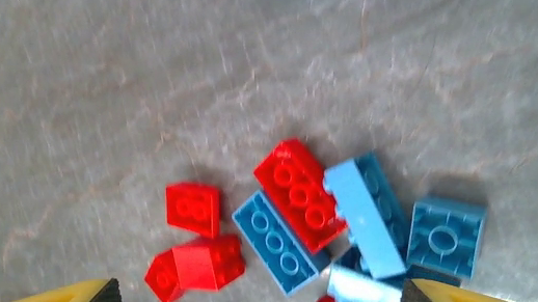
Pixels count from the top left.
- Which of the image's two halves, left or right, should you print if you want the light blue brick at (369, 206) in the print?
= right
- Someone facing the camera is told to glance toward the light blue brick at (369, 206). With 12 o'clock straight ahead, should they glance nearer 3 o'clock or 9 o'clock?
= 9 o'clock
- Reading the image from its top edge downward, does the light blue brick at (369, 206) come before the blue lego at (286, 256)?
= yes
